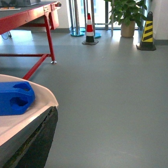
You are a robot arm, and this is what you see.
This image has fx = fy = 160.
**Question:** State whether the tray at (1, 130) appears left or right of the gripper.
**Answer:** Left, as far as I can tell.

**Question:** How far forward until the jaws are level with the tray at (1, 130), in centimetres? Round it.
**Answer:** 8 cm.

